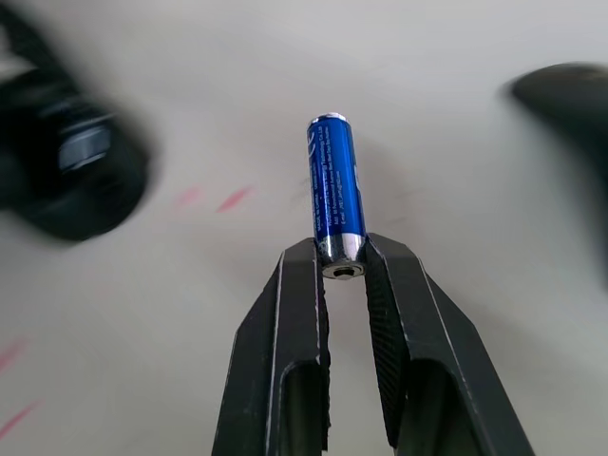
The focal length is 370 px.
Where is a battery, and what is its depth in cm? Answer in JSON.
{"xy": [334, 180], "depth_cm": 10.3}
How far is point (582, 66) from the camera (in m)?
0.17
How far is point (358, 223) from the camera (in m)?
0.10
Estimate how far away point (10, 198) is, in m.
0.13
